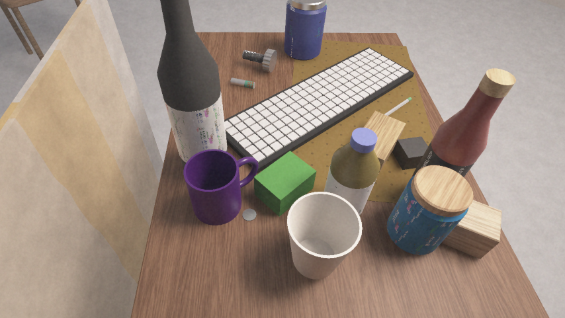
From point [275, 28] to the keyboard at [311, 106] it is 196 cm.
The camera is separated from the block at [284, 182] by 49 cm.
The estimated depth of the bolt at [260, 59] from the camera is 73 cm.
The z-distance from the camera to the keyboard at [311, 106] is 65 cm.
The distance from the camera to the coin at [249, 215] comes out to 51 cm.
